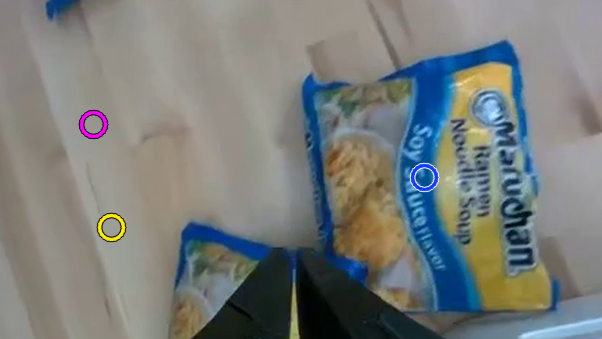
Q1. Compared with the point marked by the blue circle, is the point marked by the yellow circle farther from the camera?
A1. yes

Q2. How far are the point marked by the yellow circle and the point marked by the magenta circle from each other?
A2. 2.8 in

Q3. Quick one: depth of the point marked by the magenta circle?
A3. 11.5 in

